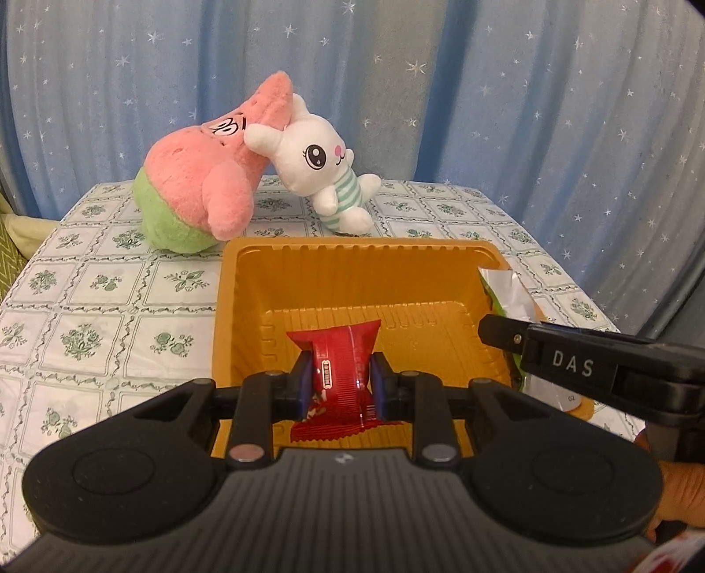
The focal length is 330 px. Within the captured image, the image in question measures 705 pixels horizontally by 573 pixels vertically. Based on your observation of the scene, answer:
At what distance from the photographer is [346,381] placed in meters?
0.134

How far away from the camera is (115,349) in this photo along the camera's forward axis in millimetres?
241

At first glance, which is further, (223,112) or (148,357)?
(223,112)

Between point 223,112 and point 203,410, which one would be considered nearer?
point 203,410

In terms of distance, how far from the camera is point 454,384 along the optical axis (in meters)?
0.271

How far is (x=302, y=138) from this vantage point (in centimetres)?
34.6

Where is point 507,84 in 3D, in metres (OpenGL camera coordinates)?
(0.340, 0.403, -0.533)

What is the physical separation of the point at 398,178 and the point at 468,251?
0.342 meters

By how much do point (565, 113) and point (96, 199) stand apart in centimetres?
97.8

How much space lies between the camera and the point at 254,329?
0.267 m

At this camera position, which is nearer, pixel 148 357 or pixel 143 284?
pixel 148 357

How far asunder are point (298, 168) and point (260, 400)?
306mm

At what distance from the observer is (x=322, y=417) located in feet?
0.422

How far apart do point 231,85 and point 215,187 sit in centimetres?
46.9

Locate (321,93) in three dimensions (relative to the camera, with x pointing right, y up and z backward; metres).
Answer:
(-0.044, 0.380, -0.596)

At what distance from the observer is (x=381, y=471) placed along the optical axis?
5.5 centimetres

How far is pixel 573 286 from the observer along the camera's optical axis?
0.415 m

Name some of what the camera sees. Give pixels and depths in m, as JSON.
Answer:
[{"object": "silver packet", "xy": [507, 287], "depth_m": 0.198}, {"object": "red snack packet", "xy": [342, 353], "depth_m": 0.143}, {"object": "orange plastic tray", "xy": [353, 256], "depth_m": 0.295}, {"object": "white bunny plush", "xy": [322, 172], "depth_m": 0.363}]
